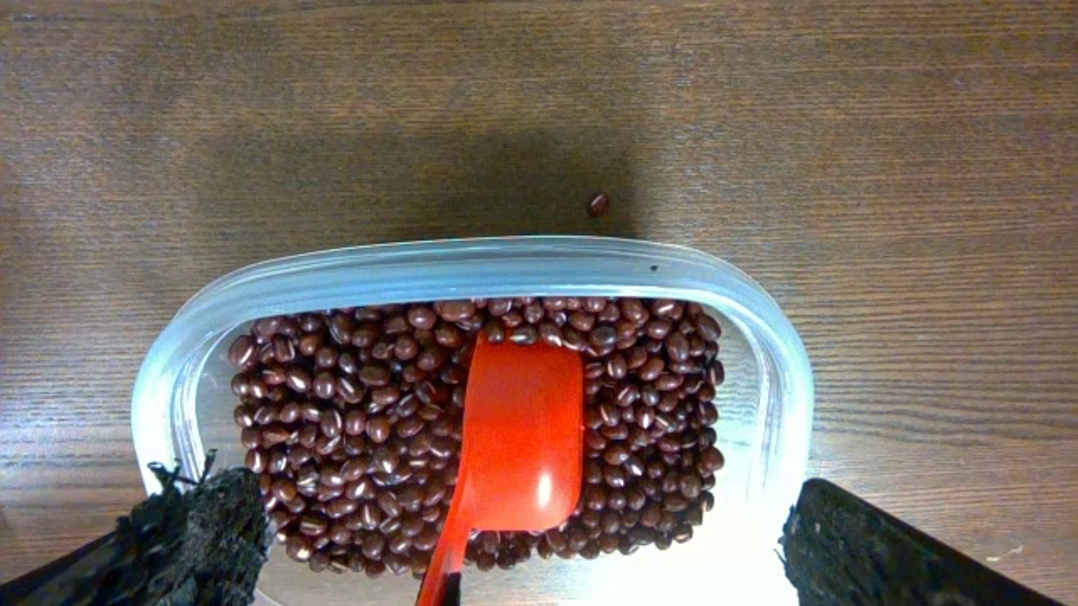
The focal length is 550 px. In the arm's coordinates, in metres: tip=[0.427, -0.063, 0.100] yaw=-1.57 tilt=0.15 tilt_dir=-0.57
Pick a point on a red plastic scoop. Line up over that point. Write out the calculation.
Red plastic scoop: pixel (522, 448)
Going straight down, the gripper lands at: (519, 384)
Error right in the picture ≈ 0.000 m
Error up in the picture ≈ -0.014 m
Picture right, in the arm's axes = (cos(yaw), sin(yaw)) = (cos(-1.57), sin(-1.57)) = (0.001, -1.000)
Picture up, in the arm's axes = (-sin(yaw), cos(yaw)) = (1.000, 0.001)
Move = error right × picture right + error up × picture up = 0.000 × (0.001, -1.000) + (-0.014) × (1.000, 0.001) = (-0.014, 0.000) m
Goal = tip + move = (0.427, -0.063) + (-0.014, 0.000) = (0.413, -0.063) m
Length of the move = √((-0.014)² + 0.000²) = 0.014 m
Lined up before the move (within 0.02 m)? 0.014 < 0.02, so yes
